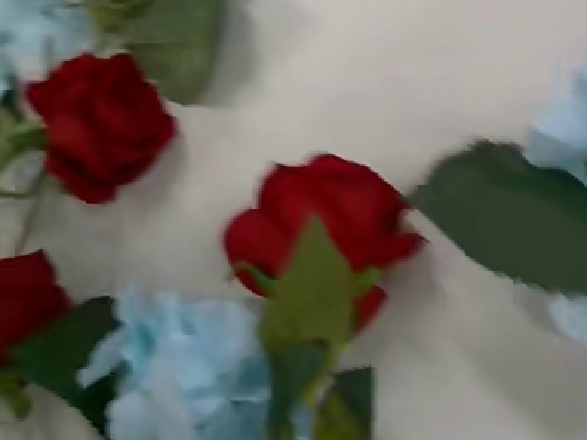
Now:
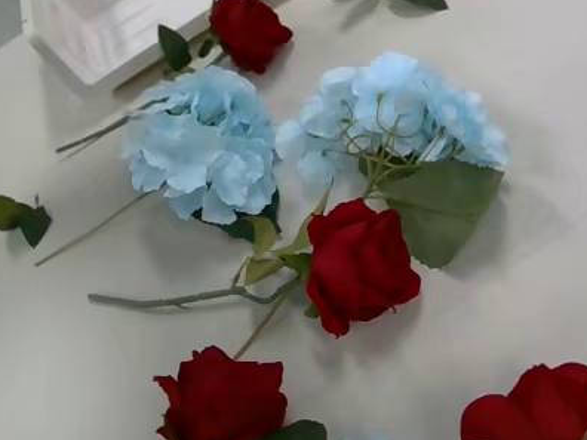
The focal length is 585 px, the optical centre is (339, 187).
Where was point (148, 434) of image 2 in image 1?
out of view
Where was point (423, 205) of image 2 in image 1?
[166, 41]
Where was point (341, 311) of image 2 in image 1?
[98, 178]
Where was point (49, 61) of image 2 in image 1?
out of view
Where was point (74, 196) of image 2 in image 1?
out of view
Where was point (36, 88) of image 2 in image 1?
out of view
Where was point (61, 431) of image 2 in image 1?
out of view
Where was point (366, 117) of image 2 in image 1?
out of view
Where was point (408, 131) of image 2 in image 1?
out of view
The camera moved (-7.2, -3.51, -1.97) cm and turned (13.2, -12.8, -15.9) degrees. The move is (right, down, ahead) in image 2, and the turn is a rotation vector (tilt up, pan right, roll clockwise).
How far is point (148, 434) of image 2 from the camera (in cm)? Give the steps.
Match in image 1: out of view, so can't triangulate
Depth ≈ 42.2 cm
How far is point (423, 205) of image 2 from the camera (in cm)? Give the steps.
Match in image 1: (166, 41)
Lens distortion: small
Without the rotation = (166, 41) rotated by (-13.2, 12.8, 15.9) degrees = (329, 159)
Parallax in x = 329 - 423 = -94 px
Pixels from centre = 329 - 339 = -10 px
Depth = (focal length × move right - pixels from centre × move ahead) / parallax = (585 × (-7.2) - (-10) × (-1.97)) / (-94) = (-4212 - 19.7) / (-94) = -4231.7 / (-94) = 45.0 cm
